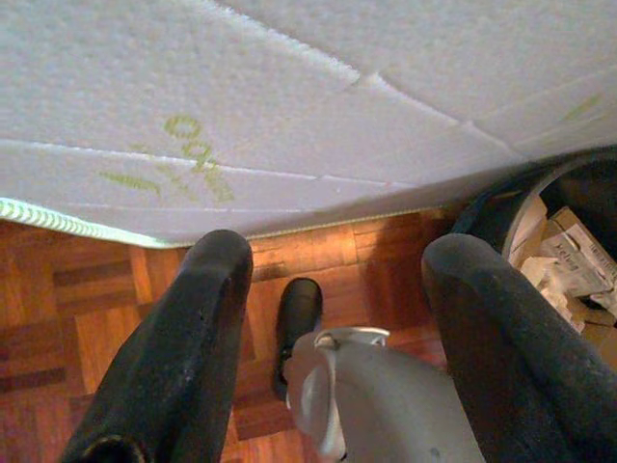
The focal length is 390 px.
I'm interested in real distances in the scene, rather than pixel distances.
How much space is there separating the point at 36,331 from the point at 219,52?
675 mm

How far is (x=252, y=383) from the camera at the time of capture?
645 millimetres

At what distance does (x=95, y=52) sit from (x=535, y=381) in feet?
0.447

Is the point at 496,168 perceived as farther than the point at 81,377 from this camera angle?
No

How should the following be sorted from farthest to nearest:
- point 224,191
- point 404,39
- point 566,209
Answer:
point 566,209
point 224,191
point 404,39

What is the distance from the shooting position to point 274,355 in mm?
650

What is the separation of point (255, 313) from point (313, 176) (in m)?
0.396

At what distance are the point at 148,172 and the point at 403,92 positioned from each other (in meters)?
0.148

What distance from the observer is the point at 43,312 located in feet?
2.039

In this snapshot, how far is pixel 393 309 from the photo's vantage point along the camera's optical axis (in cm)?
67.2

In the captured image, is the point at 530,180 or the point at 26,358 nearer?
the point at 530,180

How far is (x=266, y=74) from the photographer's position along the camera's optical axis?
0.144 metres

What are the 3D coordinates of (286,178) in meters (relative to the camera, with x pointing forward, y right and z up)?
(0.301, -0.018, 0.041)

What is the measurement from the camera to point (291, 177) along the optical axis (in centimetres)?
30.0

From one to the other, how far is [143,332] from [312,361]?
0.294 m

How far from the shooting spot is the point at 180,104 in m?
0.155

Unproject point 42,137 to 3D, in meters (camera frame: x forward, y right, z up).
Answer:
(0.162, -0.112, 0.040)

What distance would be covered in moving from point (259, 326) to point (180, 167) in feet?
1.524

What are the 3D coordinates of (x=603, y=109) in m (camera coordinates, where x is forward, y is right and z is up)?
(0.282, 0.216, 0.090)

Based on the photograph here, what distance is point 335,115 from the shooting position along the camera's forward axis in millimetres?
195

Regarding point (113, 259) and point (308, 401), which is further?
point (113, 259)

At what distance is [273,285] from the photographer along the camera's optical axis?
65.5cm

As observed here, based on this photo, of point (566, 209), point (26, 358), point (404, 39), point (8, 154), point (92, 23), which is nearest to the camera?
point (92, 23)
